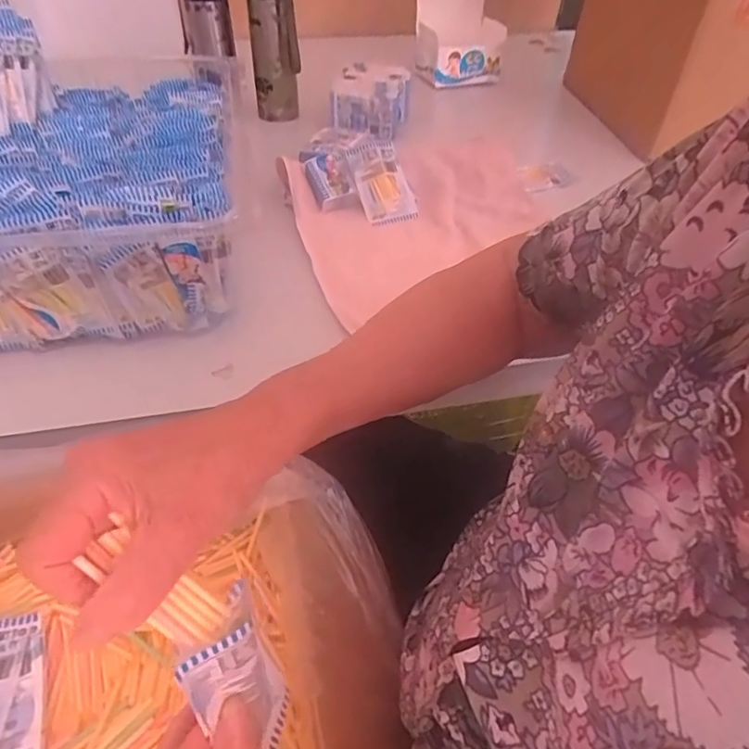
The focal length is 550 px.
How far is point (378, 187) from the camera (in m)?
0.681
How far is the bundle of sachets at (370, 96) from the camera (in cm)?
89.2
